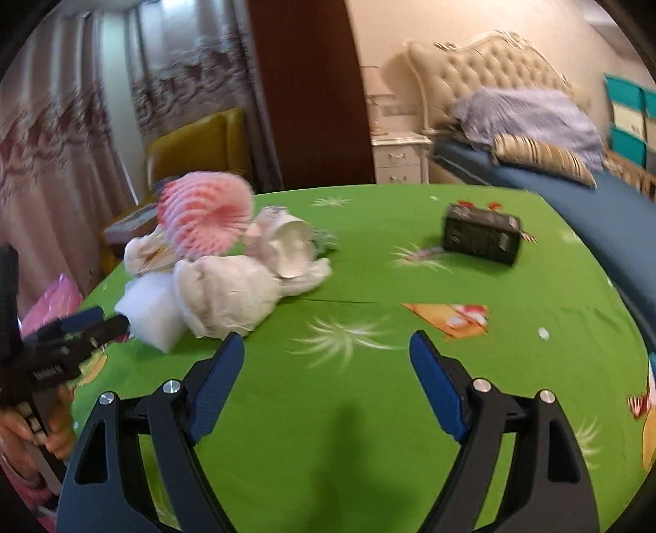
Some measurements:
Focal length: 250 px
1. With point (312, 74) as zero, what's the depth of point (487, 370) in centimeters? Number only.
-38.1
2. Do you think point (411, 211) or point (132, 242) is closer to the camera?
point (132, 242)
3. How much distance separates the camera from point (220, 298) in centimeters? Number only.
17.6
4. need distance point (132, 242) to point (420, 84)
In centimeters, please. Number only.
186.7
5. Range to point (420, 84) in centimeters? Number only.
131.4
